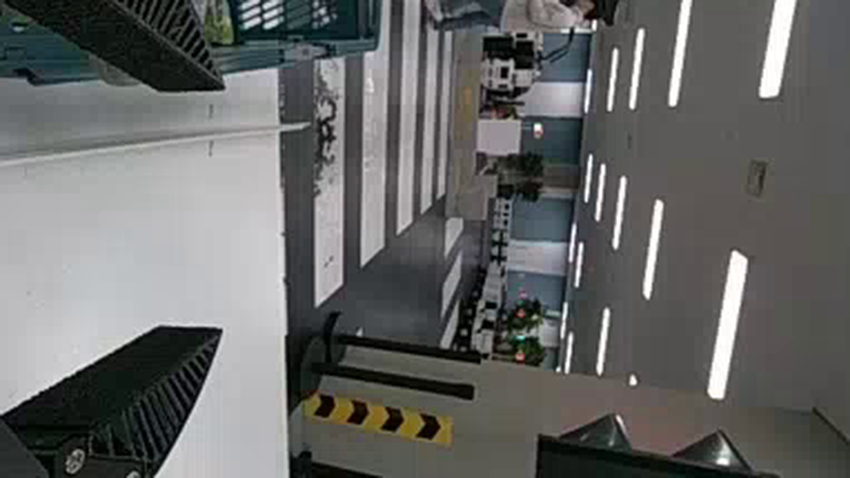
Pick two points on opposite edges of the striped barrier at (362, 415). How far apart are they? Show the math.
True span ≈ 80.5 cm
Endpoints: (303, 404), (452, 432)
Span in pixels = √((452 - 303)² + (432 - 404)²) = 152 px
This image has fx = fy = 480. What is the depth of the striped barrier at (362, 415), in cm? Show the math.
Depth = focal length × true span / span in pixels = 480 × 80.5 / 152 = 254.2 cm
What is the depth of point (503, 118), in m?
8.79
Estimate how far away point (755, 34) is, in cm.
373.3
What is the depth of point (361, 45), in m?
0.43
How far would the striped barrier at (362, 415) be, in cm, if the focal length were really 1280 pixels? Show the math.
Depth = focal length × true span / span in pixels = 1280 × 80.5 / 152 = 677.9 cm
